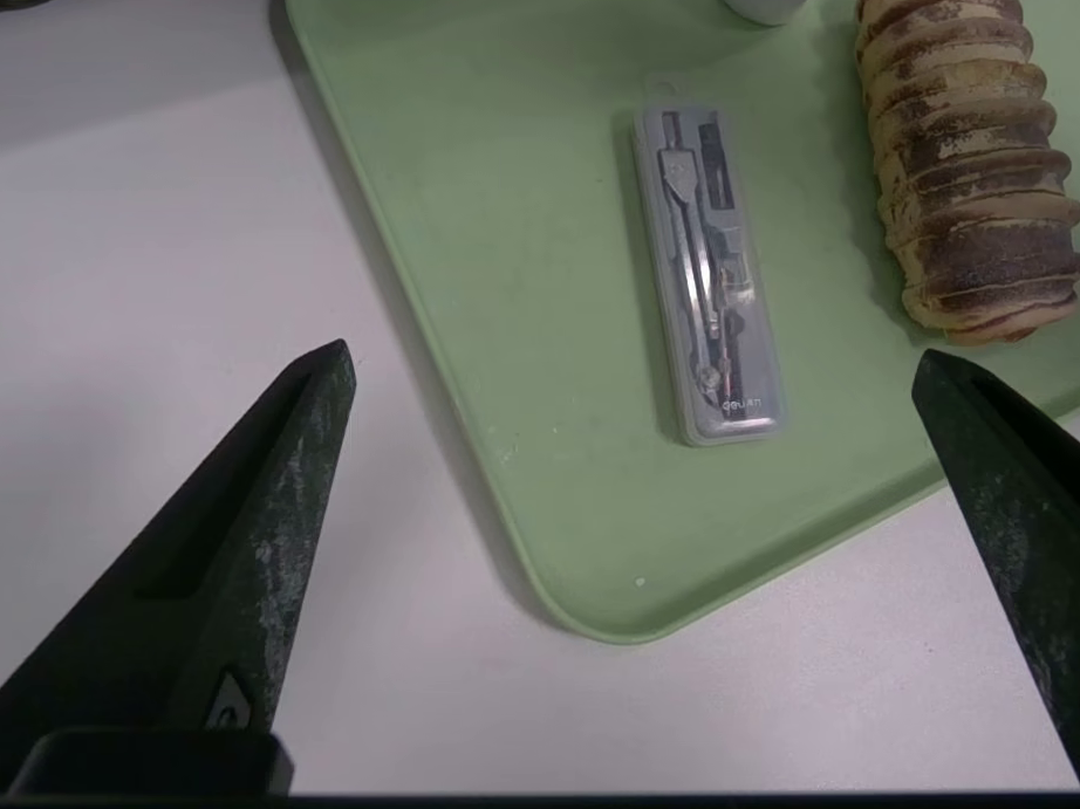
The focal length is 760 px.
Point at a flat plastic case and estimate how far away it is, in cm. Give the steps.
Position in the image: (708, 272)
Opposite edges: (680, 105), (736, 437)
Apparent size = sqrt((736 - 680)^2 + (437 - 105)^2) = 337 px
Real size ≈ 12.0 cm
Distance = focal length * real size / apparent size = 760 * 12.0 / 337 = 27.1 cm
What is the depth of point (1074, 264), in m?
0.262
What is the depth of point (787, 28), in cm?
30.5
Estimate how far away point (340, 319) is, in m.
0.245
